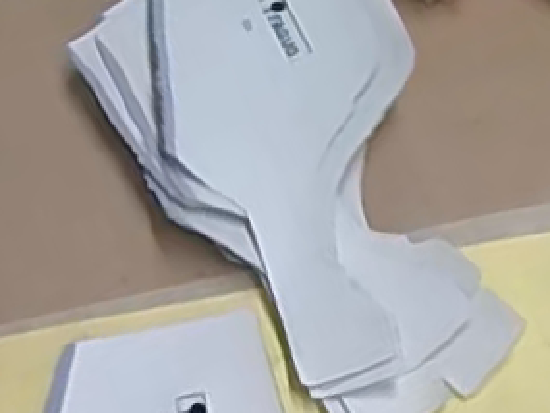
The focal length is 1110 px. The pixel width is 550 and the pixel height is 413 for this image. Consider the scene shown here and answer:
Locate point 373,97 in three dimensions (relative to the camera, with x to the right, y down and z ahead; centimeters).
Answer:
(3.9, -4.3, 43.6)

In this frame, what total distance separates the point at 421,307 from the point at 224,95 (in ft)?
0.373

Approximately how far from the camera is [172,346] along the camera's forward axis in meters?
0.415

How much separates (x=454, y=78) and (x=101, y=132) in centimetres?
14.8

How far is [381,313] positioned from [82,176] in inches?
5.34

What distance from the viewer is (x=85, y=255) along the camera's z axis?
43.7cm

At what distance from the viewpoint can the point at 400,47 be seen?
1.451 feet

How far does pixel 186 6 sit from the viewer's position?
0.460 metres

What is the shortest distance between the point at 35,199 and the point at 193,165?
7.0 centimetres

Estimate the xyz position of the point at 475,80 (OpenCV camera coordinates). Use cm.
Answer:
(8.5, -5.4, 46.8)

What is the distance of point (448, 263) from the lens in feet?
1.362

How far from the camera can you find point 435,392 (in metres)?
0.401

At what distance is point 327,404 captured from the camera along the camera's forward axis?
15.68 inches

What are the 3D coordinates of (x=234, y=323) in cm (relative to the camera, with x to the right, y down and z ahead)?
(-1.5, 4.4, 42.1)

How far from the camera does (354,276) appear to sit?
41.0 centimetres

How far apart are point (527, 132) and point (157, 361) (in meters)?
0.178

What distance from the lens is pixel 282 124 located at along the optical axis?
43.7cm

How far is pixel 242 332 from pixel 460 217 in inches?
3.87
